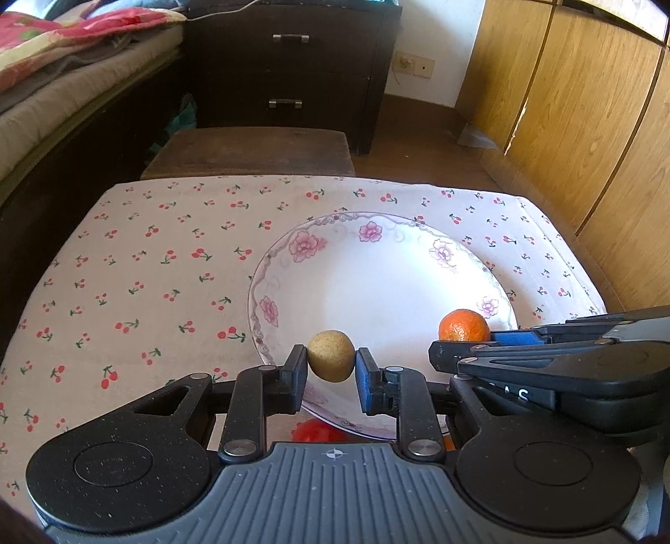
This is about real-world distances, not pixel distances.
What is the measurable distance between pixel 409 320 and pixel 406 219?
9.1 centimetres

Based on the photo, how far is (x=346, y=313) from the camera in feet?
0.728

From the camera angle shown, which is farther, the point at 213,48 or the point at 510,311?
the point at 213,48

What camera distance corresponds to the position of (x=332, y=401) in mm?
161

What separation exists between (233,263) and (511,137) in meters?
1.026

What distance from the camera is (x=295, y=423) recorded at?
17.1 centimetres

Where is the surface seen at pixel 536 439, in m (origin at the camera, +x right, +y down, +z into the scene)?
(0.047, 0.036, 0.055)

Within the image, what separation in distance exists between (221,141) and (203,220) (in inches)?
7.33

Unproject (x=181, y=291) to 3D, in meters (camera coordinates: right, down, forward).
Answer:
(-0.118, 0.006, 0.222)

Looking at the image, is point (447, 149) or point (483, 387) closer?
point (483, 387)

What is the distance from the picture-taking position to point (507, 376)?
8.9 cm

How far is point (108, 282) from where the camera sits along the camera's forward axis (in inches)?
8.37

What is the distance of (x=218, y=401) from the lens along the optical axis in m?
0.091

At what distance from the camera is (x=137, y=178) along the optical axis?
488 mm

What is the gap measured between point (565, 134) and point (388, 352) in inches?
34.03

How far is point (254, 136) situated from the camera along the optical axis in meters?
0.416

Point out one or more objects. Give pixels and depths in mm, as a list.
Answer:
- tomato (315, 430): 143 mm
- small brown fruit (330, 355): 140 mm

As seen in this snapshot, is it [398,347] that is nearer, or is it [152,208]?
[398,347]
